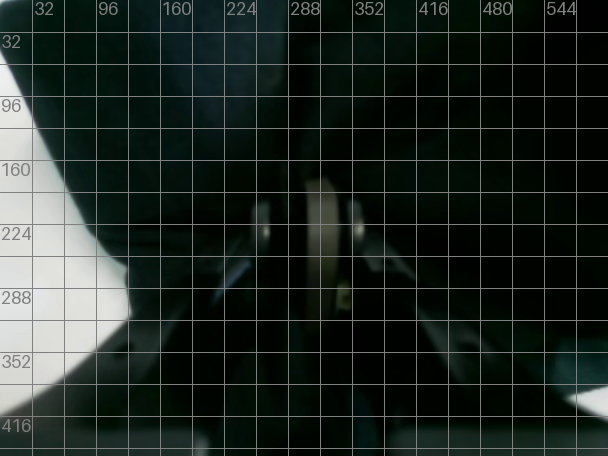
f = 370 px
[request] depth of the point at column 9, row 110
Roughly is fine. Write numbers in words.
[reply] One hundred fourteen millimetres.
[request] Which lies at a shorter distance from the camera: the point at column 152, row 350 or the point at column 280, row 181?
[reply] The point at column 152, row 350.
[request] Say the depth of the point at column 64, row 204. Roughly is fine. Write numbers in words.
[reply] One hundred twelve millimetres.
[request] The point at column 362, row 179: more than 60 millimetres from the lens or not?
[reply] Yes.
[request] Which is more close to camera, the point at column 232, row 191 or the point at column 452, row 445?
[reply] The point at column 452, row 445.
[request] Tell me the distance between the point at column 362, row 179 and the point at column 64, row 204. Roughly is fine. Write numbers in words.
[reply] Ninety-two millimetres.
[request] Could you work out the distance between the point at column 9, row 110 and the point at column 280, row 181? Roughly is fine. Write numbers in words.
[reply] Eighty-nine millimetres.
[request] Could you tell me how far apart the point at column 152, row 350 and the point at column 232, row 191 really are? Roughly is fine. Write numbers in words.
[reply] Fifty-nine millimetres.
